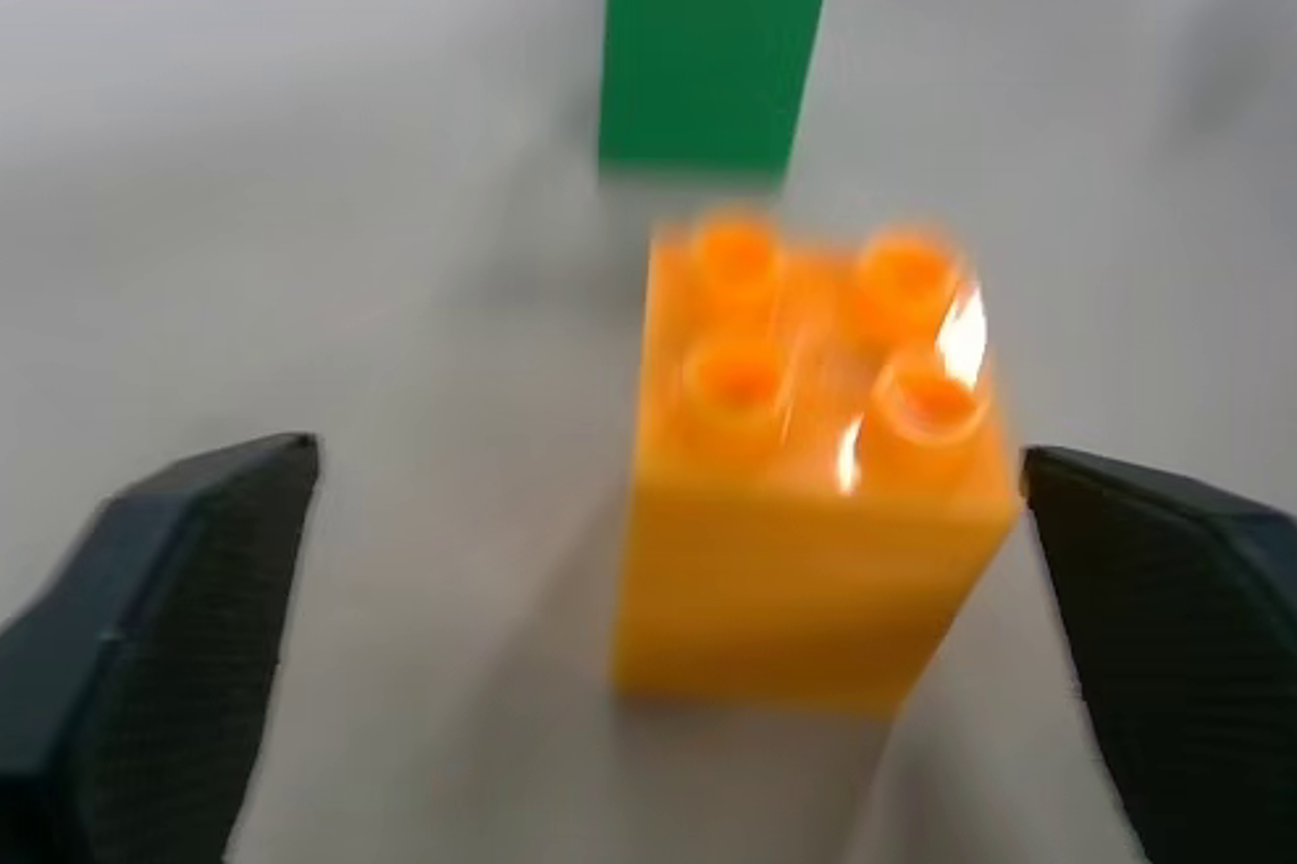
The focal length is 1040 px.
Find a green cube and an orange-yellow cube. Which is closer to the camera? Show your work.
Green cube: at (710, 19), depth ≈ 15.9 cm
Orange-yellow cube: at (809, 466), depth ≈ 9.0 cm
Compare the depths: 9.0 < 15.9
Closer: orange-yellow cube
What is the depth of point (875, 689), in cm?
10.8
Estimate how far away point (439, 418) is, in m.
0.14
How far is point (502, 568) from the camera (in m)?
0.12
